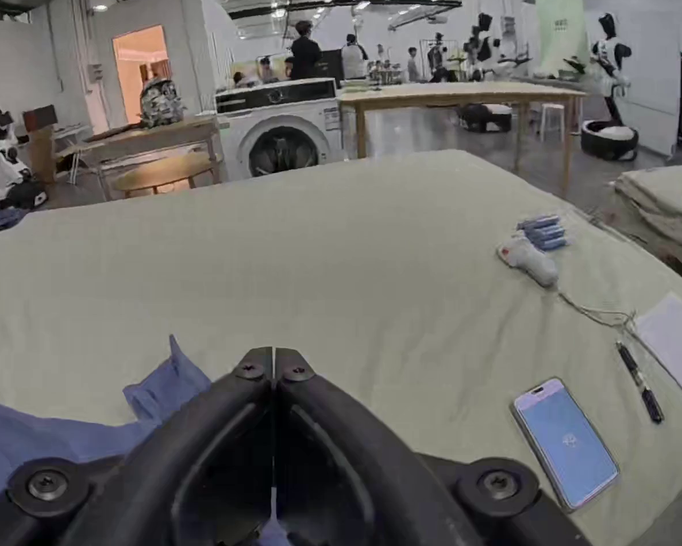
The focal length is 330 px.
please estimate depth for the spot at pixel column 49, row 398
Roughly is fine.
0.3 meters

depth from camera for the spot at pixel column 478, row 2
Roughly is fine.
4.4 meters

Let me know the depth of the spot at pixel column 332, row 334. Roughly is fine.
0.4 meters

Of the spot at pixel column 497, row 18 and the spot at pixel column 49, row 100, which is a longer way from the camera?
the spot at pixel column 497, row 18

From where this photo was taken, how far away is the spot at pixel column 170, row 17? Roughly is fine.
4.2 meters

